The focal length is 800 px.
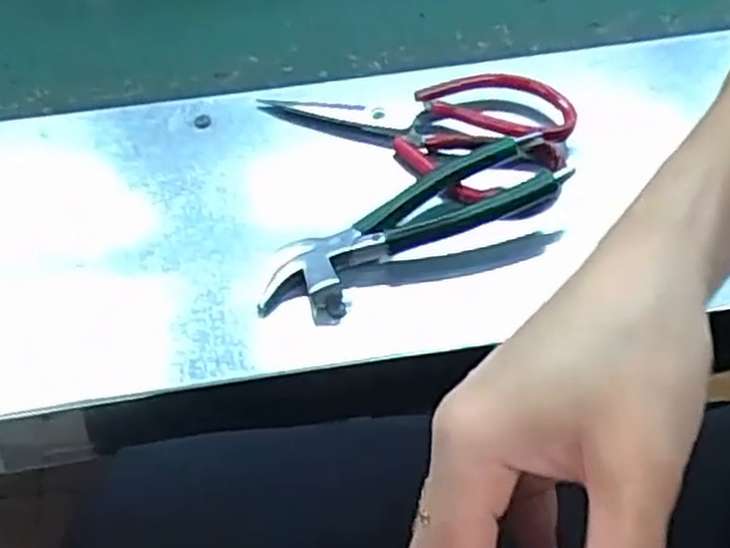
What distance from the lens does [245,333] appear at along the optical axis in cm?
43.7

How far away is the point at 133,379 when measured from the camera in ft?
1.379

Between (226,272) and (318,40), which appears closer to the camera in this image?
(226,272)

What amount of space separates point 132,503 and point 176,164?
22.7 centimetres

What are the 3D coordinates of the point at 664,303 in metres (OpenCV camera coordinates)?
(0.084, 0.008, 0.225)

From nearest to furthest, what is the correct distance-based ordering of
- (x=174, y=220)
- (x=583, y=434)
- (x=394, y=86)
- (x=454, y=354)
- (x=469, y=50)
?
(x=583, y=434)
(x=454, y=354)
(x=174, y=220)
(x=394, y=86)
(x=469, y=50)

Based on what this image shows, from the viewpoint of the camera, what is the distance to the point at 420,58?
615 mm

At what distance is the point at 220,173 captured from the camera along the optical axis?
514 millimetres

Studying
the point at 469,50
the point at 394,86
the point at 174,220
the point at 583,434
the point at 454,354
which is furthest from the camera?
the point at 469,50

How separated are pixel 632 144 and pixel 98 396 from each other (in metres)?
0.430

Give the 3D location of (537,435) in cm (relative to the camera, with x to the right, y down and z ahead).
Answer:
(4.7, 4.3, 21.6)

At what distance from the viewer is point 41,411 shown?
0.413 metres

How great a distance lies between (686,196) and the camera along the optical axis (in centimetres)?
24.7

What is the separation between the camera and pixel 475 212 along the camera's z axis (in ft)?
1.505

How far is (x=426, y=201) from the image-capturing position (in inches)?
18.99

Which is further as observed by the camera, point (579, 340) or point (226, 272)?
point (226, 272)

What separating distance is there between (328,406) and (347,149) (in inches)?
6.94

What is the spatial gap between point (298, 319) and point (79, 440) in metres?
0.134

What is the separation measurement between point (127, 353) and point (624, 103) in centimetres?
39.9

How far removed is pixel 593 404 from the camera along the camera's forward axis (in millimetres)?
212

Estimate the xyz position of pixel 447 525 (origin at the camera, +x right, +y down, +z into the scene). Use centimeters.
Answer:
(2.3, 6.9, 22.0)

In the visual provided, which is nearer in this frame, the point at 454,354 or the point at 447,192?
the point at 454,354

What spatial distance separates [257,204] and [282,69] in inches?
6.61
